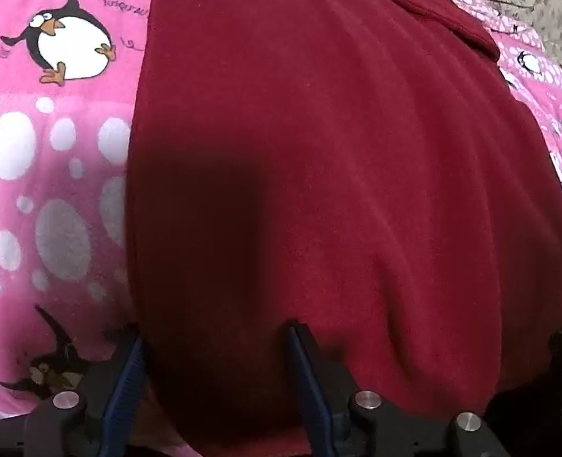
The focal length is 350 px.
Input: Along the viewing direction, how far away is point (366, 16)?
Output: 0.201 m
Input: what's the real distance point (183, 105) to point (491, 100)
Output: 0.259 m
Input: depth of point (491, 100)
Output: 0.245 m
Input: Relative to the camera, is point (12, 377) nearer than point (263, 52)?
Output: yes
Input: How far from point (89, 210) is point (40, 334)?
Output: 0.044 m
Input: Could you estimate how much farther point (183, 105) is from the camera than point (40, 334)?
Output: 0.023 m
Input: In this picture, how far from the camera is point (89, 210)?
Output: 0.096 m
